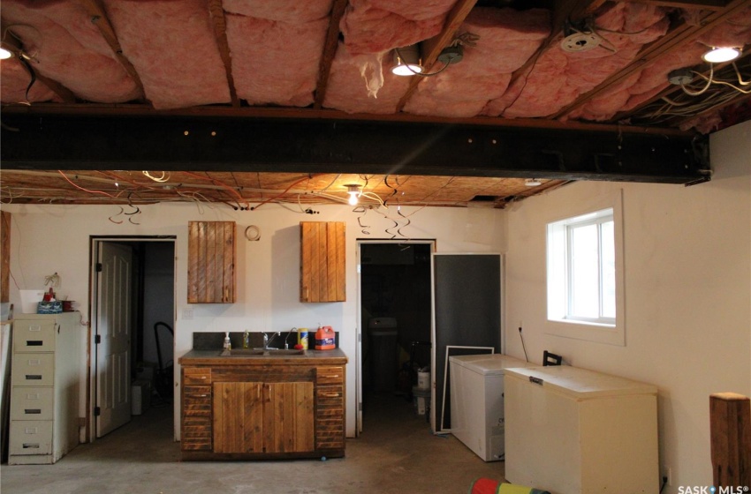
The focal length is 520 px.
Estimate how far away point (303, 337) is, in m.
5.223
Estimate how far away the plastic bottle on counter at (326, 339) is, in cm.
523.0
